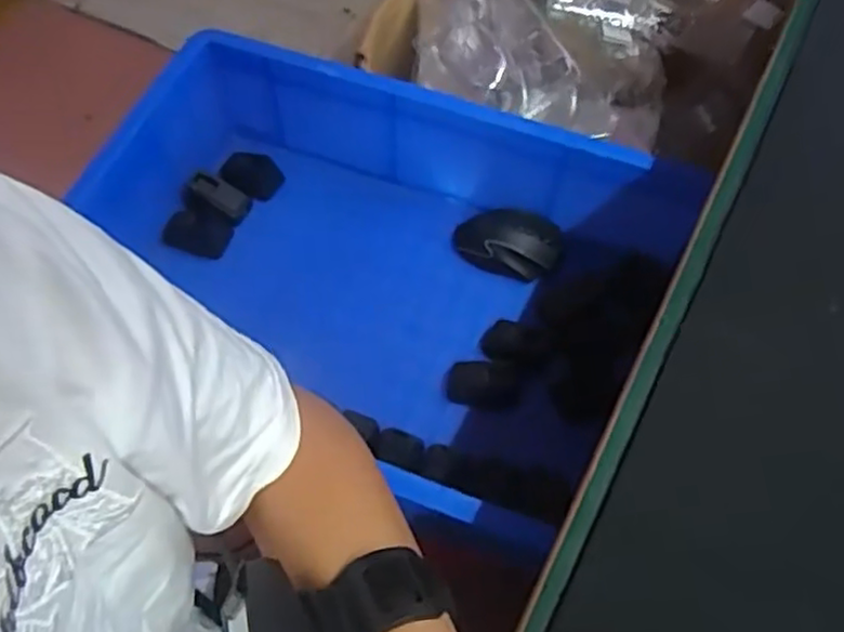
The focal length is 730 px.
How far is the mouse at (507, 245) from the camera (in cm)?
79.5
